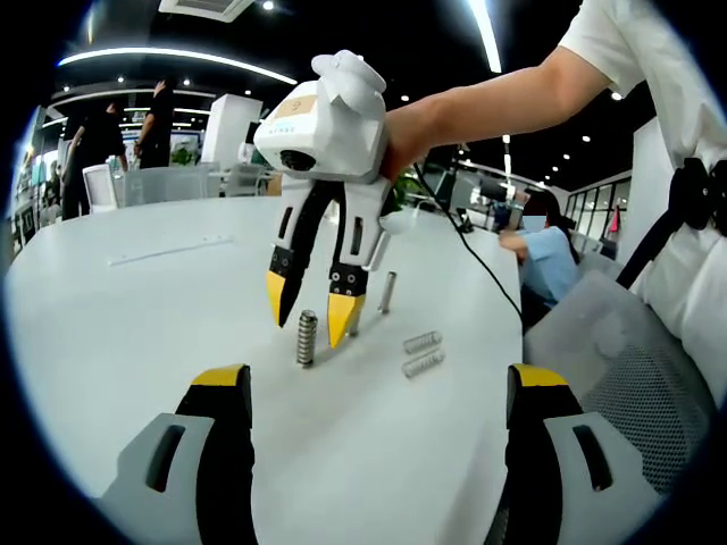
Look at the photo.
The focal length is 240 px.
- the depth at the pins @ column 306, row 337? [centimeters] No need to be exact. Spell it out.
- nineteen centimetres
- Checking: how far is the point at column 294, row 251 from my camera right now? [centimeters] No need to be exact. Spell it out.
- nineteen centimetres
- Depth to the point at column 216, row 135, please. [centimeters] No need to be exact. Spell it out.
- three hundred ninety-five centimetres
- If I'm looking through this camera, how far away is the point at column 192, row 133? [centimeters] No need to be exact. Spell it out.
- three hundred eighty-eight centimetres
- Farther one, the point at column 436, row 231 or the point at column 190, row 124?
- the point at column 190, row 124
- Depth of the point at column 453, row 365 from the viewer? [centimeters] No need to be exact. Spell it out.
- twenty-five centimetres
